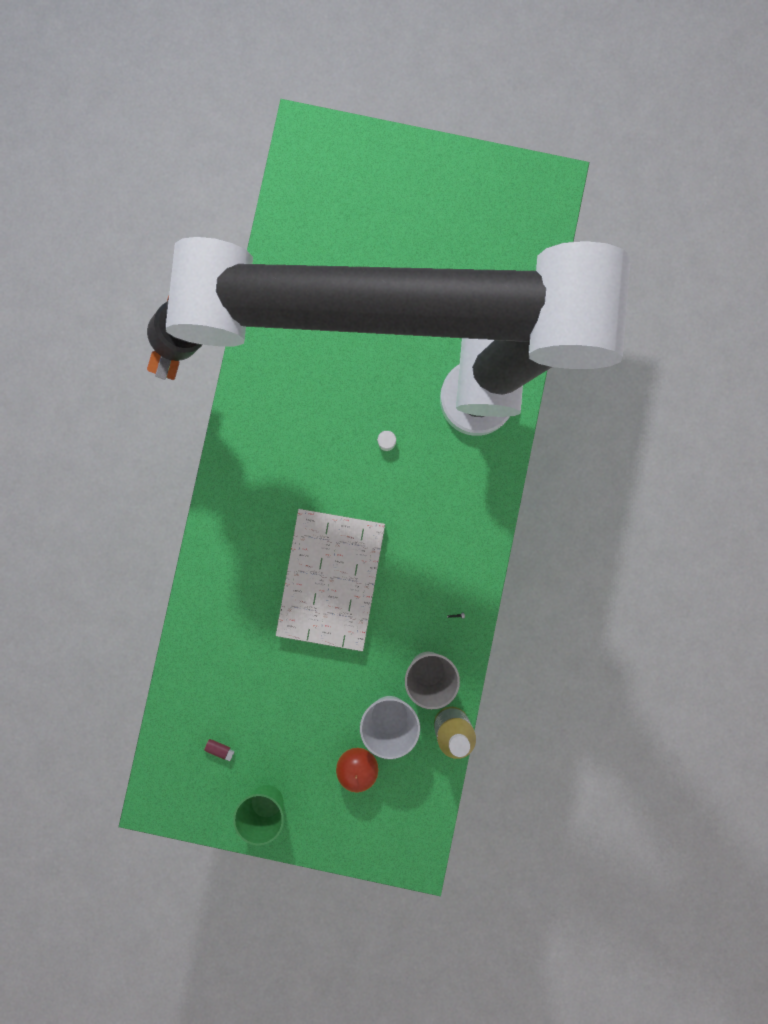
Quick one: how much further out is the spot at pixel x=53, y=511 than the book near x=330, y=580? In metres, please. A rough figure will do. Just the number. 0.7
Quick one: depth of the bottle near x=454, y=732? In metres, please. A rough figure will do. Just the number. 1.1
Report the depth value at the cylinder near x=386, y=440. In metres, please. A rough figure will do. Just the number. 1.2
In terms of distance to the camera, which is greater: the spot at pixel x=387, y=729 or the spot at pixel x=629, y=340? spot at pixel x=629, y=340
